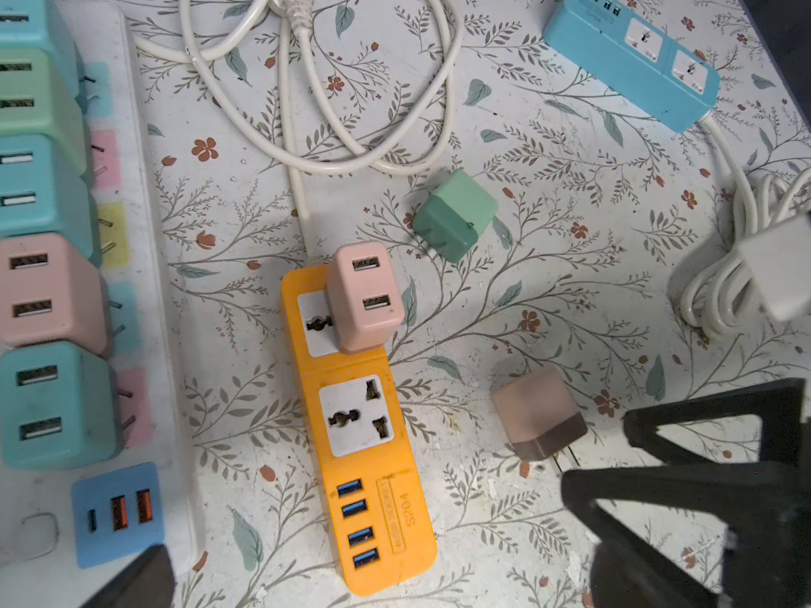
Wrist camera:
Input: If the gripper were directly over the white power strip near (40,585) but should be over the mint green plug near (453,219), which way should it shift to correct the error, right or left?
Output: Right
Input: Taking image rows numbered from the top, is the row of the blue power strip near (599,34) minus the row of the pink plug near (362,284) positive or negative?
Output: Negative
Input: Should someone who says the mint green plug near (453,219) appears right of the gripper in the wrist camera view be corrected?
Output: No
Input: Were the wrist camera rolled upside down about its lens axis, would the pink plug near (362,284) show up to the left or right of the white power strip near (40,585)?
Output: Left
Input: Which side of the gripper, from the camera's view, would an incorrect description put the blue power strip near (599,34) on, right or left?
Output: Left
Input: In a Cartesian frame with y pointing up over the image, would subtracting the y of the pink plug near (362,284) from the y of the white power strip near (40,585) give a negative or positive number?
Output: Negative
